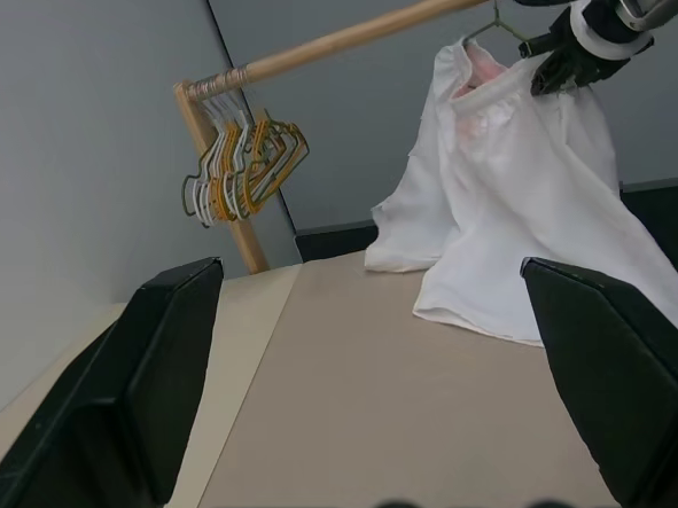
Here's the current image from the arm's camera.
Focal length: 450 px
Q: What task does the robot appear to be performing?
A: Hanging up a white garment
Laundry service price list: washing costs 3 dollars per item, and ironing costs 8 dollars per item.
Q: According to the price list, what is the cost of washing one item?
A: 3 dollars
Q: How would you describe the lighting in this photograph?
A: The lighting is soft and somewhat dim, without harsh shadows.
Q: How much distance separates the camera from the rack located at (341, 41)?
A: 0.621 meters.
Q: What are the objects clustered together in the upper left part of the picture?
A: Clothes hangers
